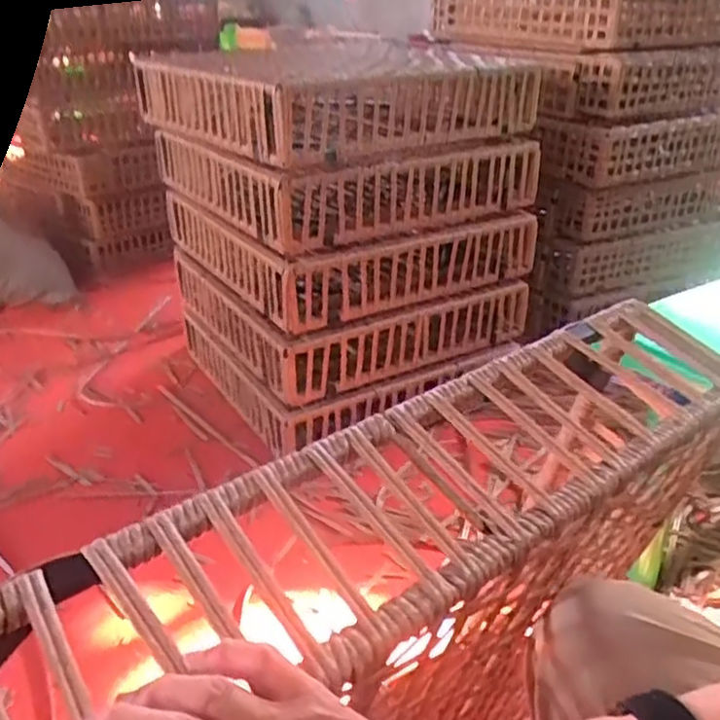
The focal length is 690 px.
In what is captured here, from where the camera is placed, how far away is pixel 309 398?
1326 millimetres

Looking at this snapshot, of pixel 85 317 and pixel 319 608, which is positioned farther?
pixel 85 317

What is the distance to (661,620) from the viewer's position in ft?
1.562

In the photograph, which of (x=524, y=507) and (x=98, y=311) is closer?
(x=524, y=507)

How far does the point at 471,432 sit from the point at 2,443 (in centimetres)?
134.3

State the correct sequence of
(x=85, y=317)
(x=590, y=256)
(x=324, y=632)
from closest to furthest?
(x=324, y=632)
(x=590, y=256)
(x=85, y=317)

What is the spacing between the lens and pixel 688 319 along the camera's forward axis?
3.419 ft

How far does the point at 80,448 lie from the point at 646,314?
1.235m

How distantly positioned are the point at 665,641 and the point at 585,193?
1402 mm

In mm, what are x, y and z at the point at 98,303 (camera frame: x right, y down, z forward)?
(-774, -169, 2053)

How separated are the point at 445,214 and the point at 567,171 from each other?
0.410 metres

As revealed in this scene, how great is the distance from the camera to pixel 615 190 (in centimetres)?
174.4

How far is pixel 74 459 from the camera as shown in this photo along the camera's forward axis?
144.5 cm

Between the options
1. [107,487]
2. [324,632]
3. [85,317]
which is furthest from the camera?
[85,317]

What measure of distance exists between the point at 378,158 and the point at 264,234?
24.3 centimetres

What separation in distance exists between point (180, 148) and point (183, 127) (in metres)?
0.060

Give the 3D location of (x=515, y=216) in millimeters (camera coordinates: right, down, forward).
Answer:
(330, -305, 1475)

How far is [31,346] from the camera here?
185.8 centimetres

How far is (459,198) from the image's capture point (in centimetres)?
140.7

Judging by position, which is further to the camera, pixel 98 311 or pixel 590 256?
pixel 98 311

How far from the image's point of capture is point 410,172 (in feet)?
4.020

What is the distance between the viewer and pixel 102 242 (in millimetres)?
2235

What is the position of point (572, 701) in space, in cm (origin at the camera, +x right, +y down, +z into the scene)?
(14.8, 23.7, 48.1)
